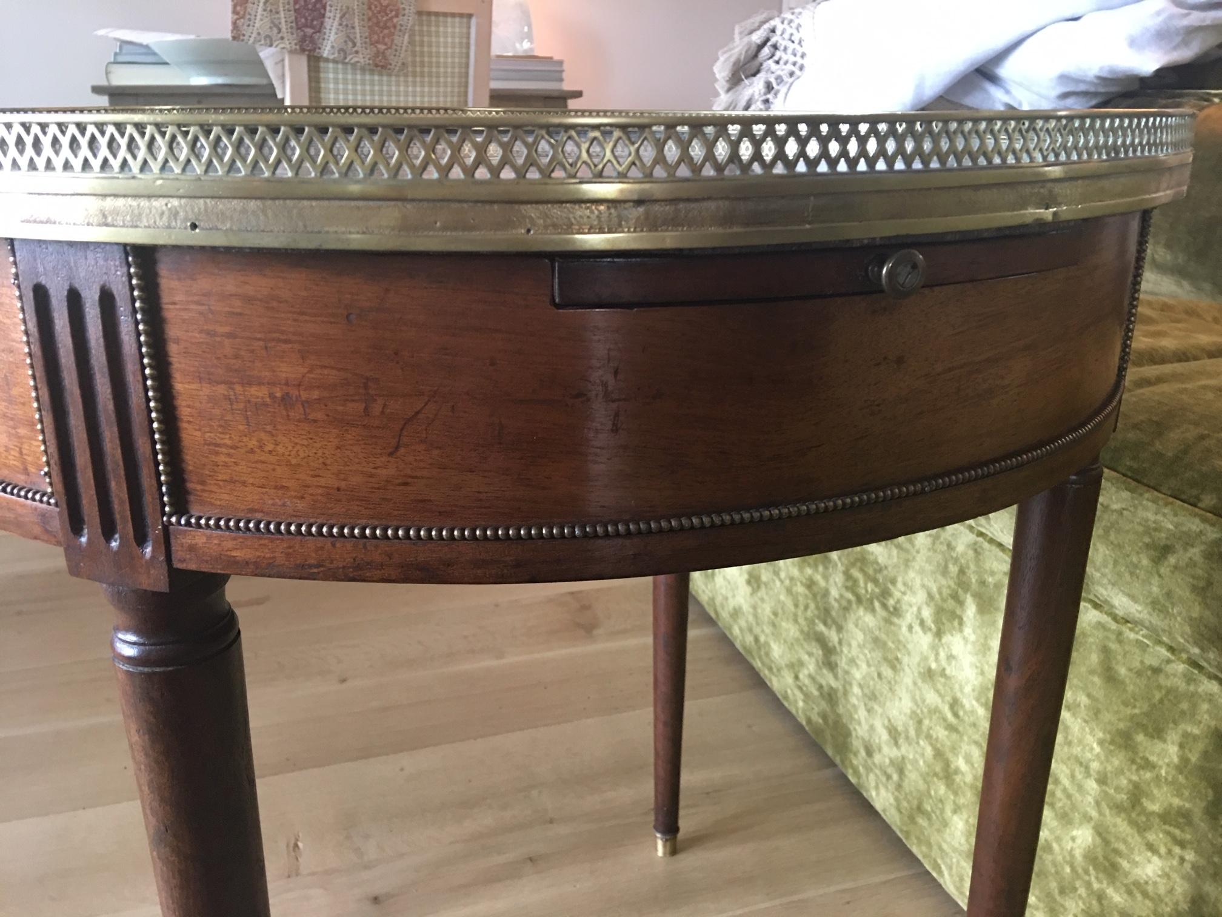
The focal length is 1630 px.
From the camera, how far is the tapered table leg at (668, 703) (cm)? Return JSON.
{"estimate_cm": 168.9}
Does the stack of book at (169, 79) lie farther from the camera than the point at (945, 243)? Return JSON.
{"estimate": true}
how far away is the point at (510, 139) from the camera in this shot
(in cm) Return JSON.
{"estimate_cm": 95.3}
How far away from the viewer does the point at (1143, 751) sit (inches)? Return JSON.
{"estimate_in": 55.1}
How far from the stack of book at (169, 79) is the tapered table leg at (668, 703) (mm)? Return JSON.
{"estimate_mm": 1343}
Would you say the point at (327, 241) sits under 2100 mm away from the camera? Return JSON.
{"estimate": true}
